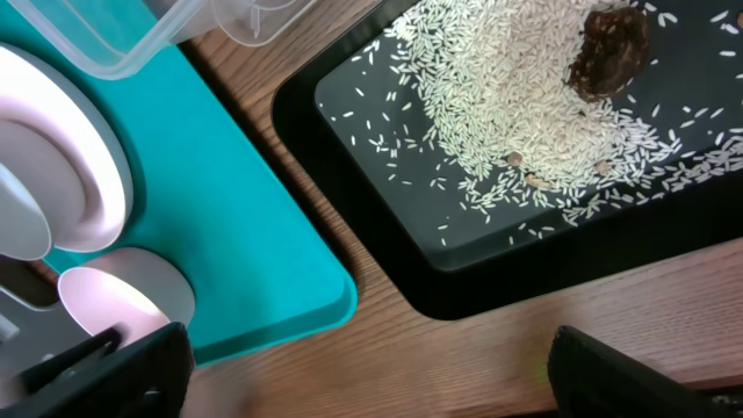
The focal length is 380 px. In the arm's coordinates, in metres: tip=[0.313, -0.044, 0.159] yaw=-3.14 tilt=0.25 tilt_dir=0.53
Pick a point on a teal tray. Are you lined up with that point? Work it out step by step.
Teal tray: pixel (217, 218)
Where the gripper would land: (427, 127)
Offset right in the picture ~ -0.166 m
Offset up in the picture ~ -0.095 m
Picture right, in the arm's axes = (cos(yaw), sin(yaw)) = (cos(-3.14), sin(-3.14)) = (-1.000, -0.002)
Picture up, in the arm's axes = (-sin(yaw), cos(yaw)) = (0.002, -1.000)
Move = offset right * picture right + offset up * picture up = -0.166 * (-1.000, -0.002) + (-0.095) * (0.002, -1.000) = (0.166, 0.095) m
Goal = tip + move = (0.313, -0.044) + (0.166, 0.095) = (0.479, 0.051) m
Distance to move = sqrt(0.166**2 + 0.095**2) = 0.191 m
Lined up (within 0.02 m)? 0.191 >= 0.02, so no
